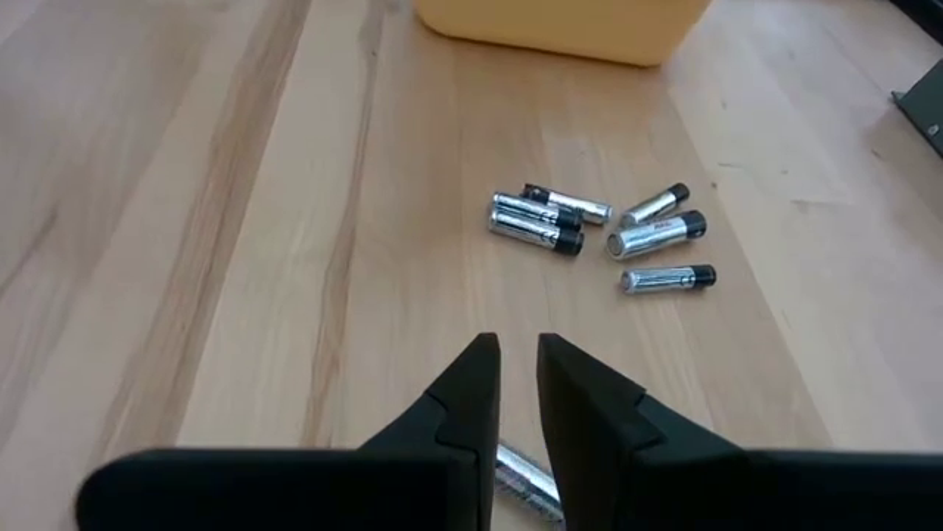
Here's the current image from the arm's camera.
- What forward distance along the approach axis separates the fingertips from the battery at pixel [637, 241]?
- 4.3 inches
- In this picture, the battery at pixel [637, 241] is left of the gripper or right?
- Right
